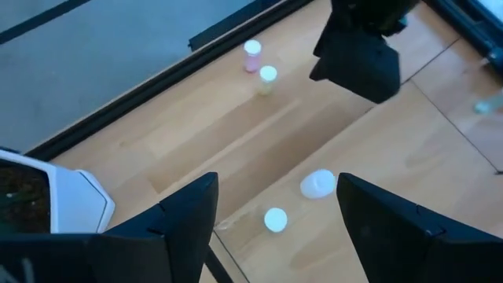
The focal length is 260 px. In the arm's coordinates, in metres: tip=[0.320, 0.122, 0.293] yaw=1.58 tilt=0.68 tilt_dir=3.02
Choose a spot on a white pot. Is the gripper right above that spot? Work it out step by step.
White pot: pixel (55, 197)
Spot straight below the gripper: (241, 216)
Offset right in the picture ~ -0.195 m
Offset up in the picture ~ 0.013 m
Picture right, in the arm's axes = (cos(yaw), sin(yaw)) = (cos(1.58), sin(1.58)) = (-0.009, 1.000)
Picture up, in the arm's axes = (-sin(yaw), cos(yaw)) = (-1.000, -0.009)
Move = offset right * picture right + offset up * picture up = -0.195 * (-0.009, 1.000) + 0.013 * (-1.000, -0.009) = (-0.011, -0.195) m
New position = tip + move = (0.320, 0.122) + (-0.011, -0.195) = (0.309, -0.073) m
Length of the move = sqrt((-0.011)**2 + (-0.195)**2) = 0.195 m
Lined up (within 0.02 m)? 0.195 >= 0.02, so no
